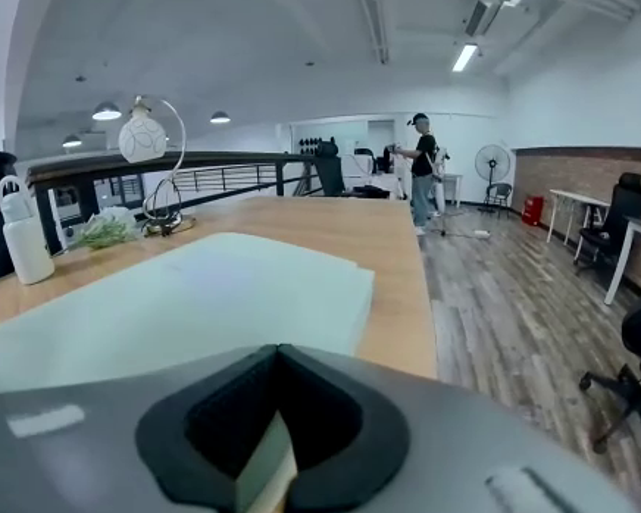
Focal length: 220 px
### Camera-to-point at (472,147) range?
4.70m

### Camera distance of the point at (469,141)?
4.66m

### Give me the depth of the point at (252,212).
0.80m

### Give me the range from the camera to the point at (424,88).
4.41m

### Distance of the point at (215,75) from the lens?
4.22m

